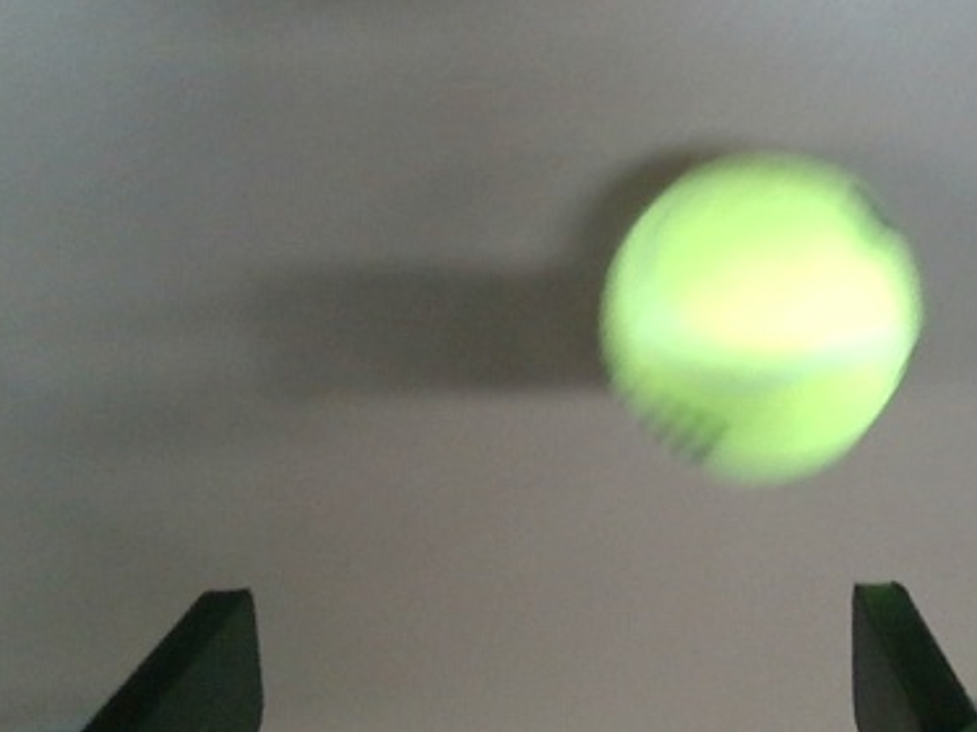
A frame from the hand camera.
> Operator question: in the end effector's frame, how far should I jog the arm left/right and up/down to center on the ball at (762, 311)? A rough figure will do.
4 centimetres to the right, then 4 centimetres up
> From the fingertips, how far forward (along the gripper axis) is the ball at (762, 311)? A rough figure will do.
4 centimetres
